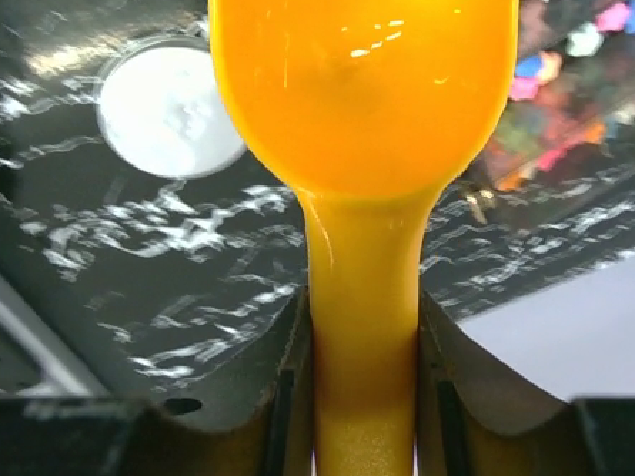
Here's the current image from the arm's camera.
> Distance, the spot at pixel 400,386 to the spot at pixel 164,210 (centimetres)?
about 29.6 centimeters
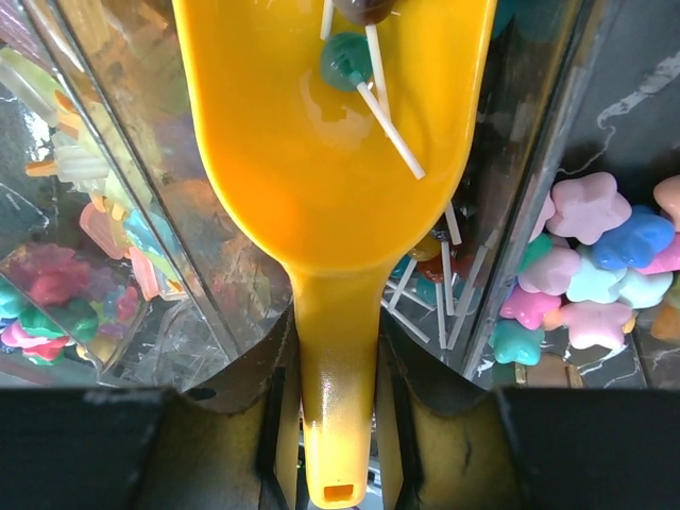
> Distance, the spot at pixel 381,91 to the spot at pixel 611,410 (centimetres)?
about 7.9 centimeters
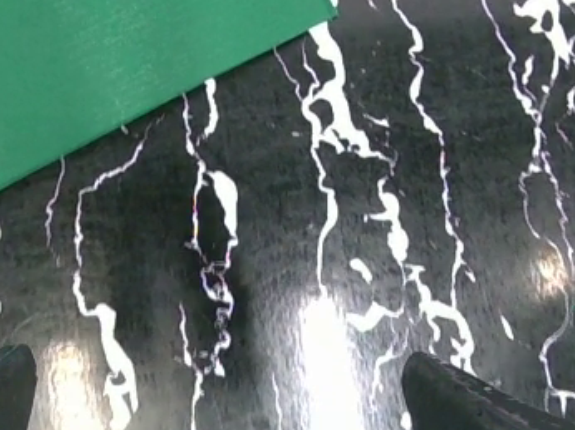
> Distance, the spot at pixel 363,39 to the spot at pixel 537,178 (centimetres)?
about 9.6 centimeters
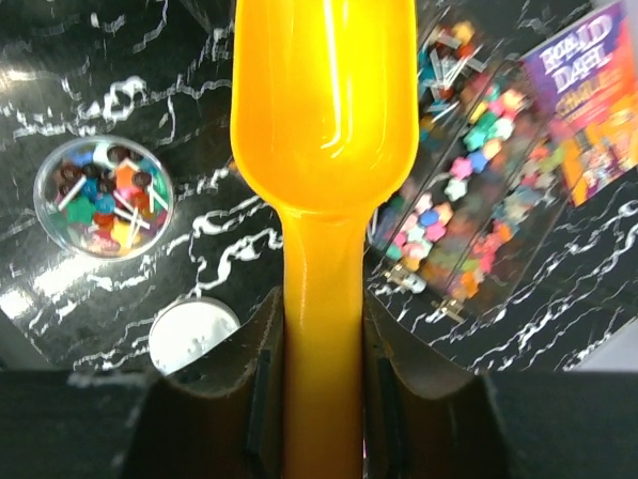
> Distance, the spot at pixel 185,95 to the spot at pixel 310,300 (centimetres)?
about 31.9 centimeters
